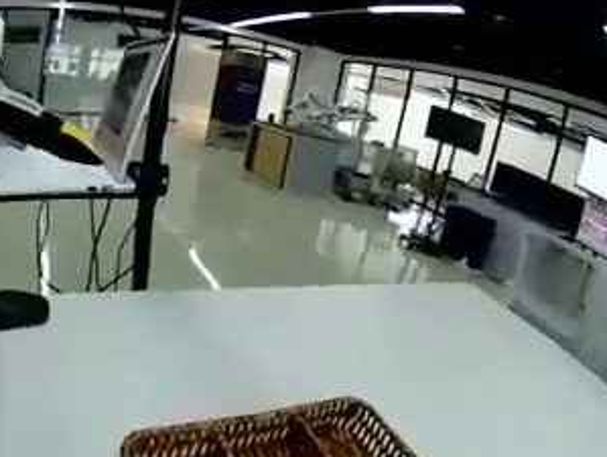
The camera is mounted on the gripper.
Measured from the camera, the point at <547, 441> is 19.9 inches away.
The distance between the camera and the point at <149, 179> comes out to 30.7 inches.
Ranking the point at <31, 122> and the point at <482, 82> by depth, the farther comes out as the point at <482, 82>.
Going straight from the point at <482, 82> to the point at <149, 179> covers 231.8 inches.
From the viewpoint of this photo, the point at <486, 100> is 214.9 inches away.
